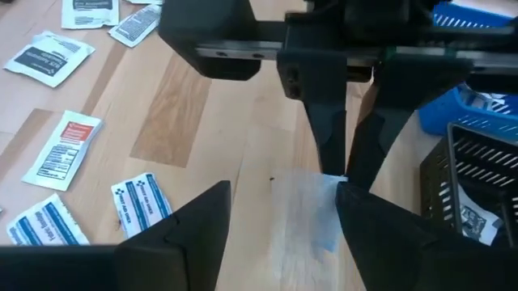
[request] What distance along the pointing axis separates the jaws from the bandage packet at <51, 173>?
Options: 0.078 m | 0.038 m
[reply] 0.078 m
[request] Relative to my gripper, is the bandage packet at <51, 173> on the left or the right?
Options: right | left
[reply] left
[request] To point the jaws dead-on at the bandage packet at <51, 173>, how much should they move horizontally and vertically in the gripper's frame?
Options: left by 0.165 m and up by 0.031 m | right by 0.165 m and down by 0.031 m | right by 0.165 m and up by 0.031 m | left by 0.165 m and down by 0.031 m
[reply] left by 0.165 m and down by 0.031 m
